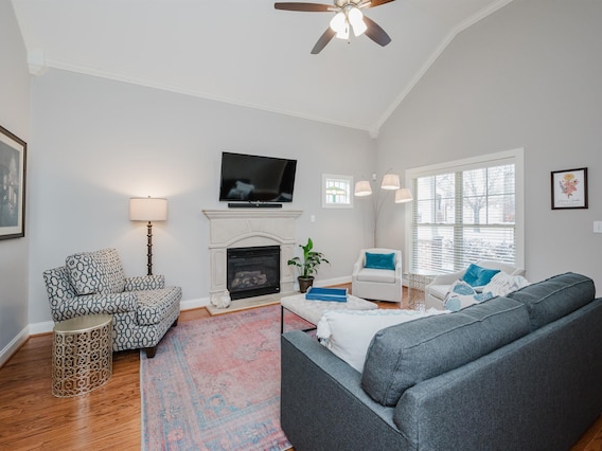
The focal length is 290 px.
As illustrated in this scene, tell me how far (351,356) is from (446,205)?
13.7 ft

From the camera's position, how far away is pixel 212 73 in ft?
12.9

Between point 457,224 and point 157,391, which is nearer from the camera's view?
point 157,391

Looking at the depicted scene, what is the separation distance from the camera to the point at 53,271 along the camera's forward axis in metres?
2.53

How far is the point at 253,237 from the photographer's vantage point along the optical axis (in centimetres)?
454

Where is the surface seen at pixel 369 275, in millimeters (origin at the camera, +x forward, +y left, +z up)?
(4301, -1015, -747)

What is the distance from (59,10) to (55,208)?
6.75ft

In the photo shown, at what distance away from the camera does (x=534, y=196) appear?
3654mm

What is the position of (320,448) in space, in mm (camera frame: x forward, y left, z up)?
(1282, -87, -987)

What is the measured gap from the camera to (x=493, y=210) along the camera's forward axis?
13.6ft

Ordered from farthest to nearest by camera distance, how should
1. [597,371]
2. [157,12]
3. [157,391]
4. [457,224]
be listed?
[457,224], [157,12], [157,391], [597,371]

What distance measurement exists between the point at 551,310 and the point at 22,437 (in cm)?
303

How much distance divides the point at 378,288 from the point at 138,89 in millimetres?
4249

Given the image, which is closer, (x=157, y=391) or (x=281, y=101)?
(x=157, y=391)

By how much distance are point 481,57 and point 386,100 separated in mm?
1549

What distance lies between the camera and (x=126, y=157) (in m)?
3.67

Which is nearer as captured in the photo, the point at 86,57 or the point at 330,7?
the point at 330,7

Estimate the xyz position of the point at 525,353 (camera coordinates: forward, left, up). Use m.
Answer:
(1.19, -0.92, -0.53)

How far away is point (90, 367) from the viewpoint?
2.21 meters

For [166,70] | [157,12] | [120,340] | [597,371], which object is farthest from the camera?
[166,70]

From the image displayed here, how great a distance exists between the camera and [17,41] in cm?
291

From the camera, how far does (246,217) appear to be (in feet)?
14.6

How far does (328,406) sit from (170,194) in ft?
11.5
